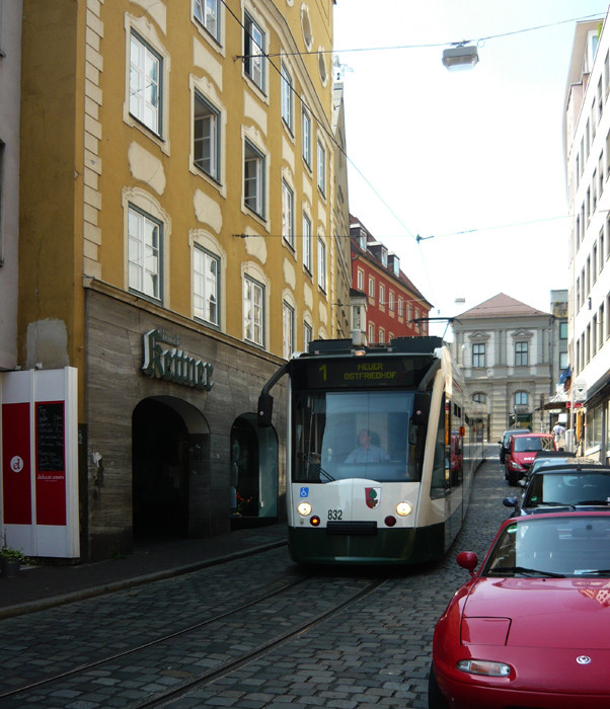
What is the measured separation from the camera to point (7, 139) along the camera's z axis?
14.0 metres

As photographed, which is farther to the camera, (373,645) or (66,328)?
(66,328)

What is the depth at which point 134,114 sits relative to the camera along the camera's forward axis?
15.8m

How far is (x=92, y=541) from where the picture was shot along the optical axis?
44.2 feet

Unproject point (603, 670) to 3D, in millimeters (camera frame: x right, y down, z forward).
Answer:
(1545, 1635, 4691)

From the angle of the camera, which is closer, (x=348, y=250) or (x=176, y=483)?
(x=176, y=483)

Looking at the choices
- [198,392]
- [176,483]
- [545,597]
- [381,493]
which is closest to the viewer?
[545,597]

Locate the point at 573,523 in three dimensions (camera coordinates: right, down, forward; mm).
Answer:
(2008, 1264, 6785)

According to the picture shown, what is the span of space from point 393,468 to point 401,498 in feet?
1.41

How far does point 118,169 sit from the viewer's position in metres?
15.0

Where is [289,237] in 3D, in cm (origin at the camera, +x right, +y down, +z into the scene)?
(-45, -336, 2600)

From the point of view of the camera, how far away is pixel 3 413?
1388 cm

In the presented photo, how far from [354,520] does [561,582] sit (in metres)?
6.15

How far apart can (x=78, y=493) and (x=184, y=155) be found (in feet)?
25.0

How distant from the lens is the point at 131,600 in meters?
10.6

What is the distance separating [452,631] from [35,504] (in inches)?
372

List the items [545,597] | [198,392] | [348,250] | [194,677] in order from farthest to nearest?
[348,250] → [198,392] → [194,677] → [545,597]

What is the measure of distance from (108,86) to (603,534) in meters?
11.3

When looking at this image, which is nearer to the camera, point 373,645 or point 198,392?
point 373,645

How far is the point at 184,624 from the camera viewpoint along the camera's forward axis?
8.96m

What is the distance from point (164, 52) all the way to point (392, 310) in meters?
55.1

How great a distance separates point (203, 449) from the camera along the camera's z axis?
1825 cm

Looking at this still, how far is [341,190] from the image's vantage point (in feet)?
141
